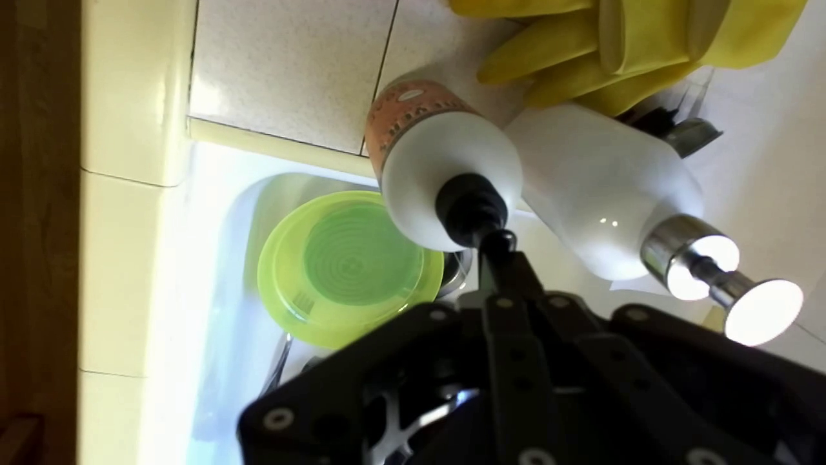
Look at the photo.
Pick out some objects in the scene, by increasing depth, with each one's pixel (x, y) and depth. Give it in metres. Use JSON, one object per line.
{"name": "white soap dispenser", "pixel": [617, 195], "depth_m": 0.221}
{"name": "yellow rubber glove", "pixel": [635, 35], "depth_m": 0.270}
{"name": "yellow rubber glove", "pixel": [551, 40], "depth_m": 0.274}
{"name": "yellow rubber glove", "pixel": [728, 33], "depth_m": 0.278}
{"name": "yellow rubber glove", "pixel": [613, 100], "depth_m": 0.289}
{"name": "green plastic bowl", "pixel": [337, 267], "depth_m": 0.494}

